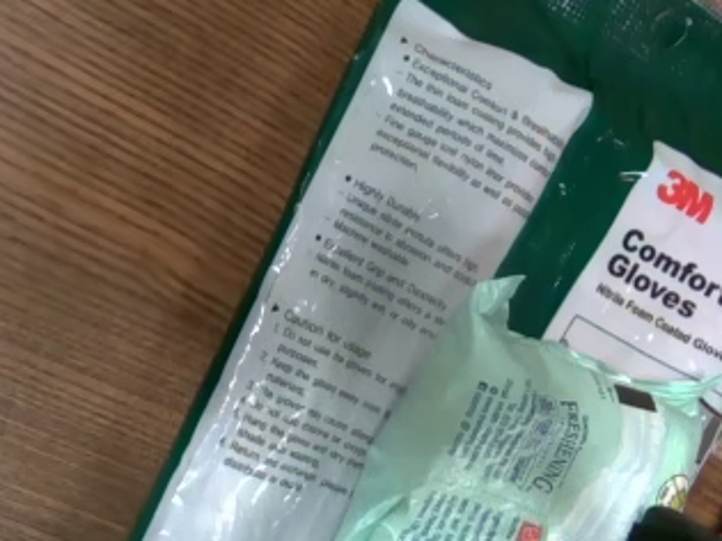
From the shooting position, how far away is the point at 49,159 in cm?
16.4

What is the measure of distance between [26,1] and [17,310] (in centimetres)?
7.1

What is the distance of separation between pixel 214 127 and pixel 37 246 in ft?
0.16

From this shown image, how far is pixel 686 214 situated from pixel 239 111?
112 millimetres

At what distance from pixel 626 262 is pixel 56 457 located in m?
0.15

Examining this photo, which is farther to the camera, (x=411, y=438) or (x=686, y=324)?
(x=686, y=324)

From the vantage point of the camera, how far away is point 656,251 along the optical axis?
7.64 inches

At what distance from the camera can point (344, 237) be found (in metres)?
0.18

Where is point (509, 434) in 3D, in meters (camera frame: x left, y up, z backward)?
(-0.030, -0.033, -0.156)

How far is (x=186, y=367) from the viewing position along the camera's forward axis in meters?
0.18

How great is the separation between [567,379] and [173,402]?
9.0 centimetres

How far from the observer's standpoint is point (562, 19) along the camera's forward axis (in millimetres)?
193

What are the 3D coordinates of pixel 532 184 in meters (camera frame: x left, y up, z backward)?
(-0.040, 0.021, -0.188)

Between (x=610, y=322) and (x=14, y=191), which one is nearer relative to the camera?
(x=14, y=191)

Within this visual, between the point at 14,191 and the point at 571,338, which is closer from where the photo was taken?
the point at 14,191

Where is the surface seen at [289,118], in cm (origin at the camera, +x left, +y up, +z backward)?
(1.8, 3.6, -17.9)

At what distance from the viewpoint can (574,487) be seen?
15.9 centimetres

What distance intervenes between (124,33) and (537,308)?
0.12m

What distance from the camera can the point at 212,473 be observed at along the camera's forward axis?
7.00 inches

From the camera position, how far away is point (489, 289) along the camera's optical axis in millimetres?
187

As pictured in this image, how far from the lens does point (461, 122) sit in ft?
0.60
